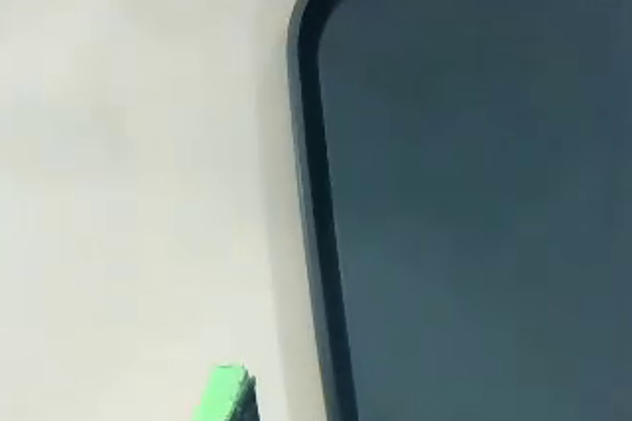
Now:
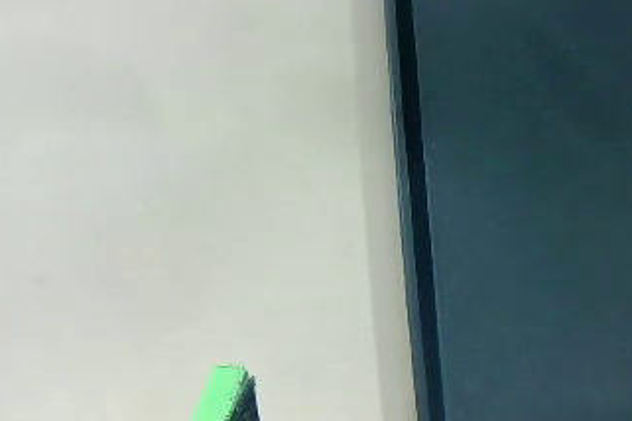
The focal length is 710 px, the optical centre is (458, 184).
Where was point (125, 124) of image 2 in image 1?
[17, 255]
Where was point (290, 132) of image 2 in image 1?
[195, 261]
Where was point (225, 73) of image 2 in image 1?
[122, 196]
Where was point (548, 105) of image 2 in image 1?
[475, 216]
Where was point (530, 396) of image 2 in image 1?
out of view
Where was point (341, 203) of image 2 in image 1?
[254, 338]
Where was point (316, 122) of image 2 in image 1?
[222, 249]
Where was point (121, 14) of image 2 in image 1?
[8, 130]
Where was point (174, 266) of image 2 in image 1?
[79, 411]
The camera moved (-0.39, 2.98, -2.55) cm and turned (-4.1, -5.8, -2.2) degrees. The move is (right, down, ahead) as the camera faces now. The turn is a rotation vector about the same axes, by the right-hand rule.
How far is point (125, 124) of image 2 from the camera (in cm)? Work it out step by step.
Match in image 1: (17, 255)
Lens distortion: too large to triangulate
Depth by eye ≈ 28.1 cm
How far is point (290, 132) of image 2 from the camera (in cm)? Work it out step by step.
Match in image 1: (195, 261)
Lens distortion: too large to triangulate
Depth by eye ≈ 29.8 cm
